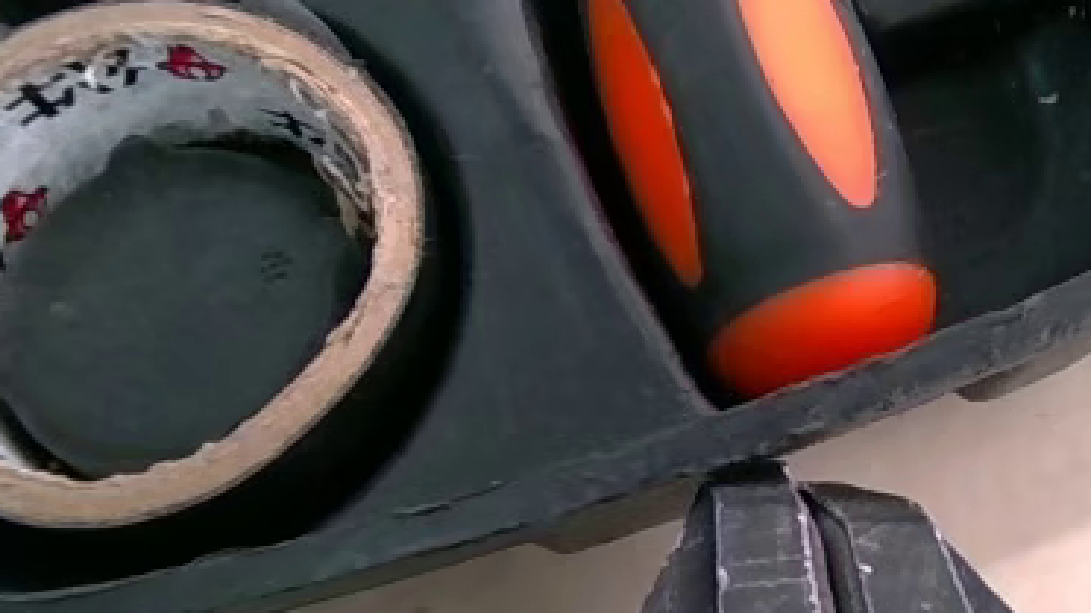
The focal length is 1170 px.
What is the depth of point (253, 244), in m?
0.11
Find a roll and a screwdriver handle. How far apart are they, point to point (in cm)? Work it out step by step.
Roll: at (130, 262), depth ~ 11.2 cm
Screwdriver handle: at (746, 115), depth ~ 10.3 cm
Difference across the image ~ 6.0 cm
Depth difference = 11.2 - 10.3 = 0.9 cm
Straight-line distance = sqrt(difference across the image**2 + depth difference**2) = sqrt(6.0**2 + 0.9**2) = 6.1 cm
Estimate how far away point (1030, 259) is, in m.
0.12
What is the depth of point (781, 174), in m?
0.10
